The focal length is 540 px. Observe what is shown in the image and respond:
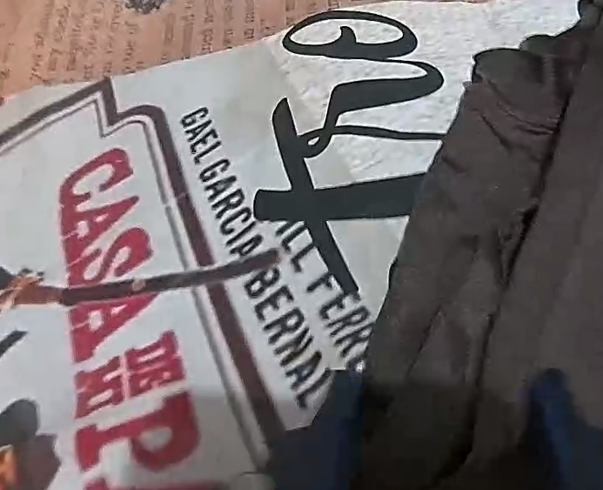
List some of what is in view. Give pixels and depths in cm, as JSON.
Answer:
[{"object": "printed poster-style cloth", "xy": [117, 230], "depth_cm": 20.1}]

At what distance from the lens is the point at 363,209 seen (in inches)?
6.61

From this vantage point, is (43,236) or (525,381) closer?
(525,381)

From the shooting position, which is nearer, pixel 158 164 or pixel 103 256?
pixel 103 256

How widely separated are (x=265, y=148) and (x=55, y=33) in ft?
0.543

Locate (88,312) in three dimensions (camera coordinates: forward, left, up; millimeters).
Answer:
(180, 77, -23)

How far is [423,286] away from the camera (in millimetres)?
134

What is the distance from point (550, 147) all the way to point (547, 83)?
0.088 ft

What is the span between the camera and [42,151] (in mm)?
235

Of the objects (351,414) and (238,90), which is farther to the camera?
(238,90)

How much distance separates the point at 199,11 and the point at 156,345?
18.1 cm

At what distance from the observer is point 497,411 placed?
111 millimetres

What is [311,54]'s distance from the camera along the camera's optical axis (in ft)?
0.719

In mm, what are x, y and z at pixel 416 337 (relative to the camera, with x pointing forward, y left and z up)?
(127, -28, -23)

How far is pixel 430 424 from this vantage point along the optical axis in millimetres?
114

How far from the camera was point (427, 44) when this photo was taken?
0.204 metres

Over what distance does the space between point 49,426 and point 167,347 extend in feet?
0.153

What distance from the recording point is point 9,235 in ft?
0.697
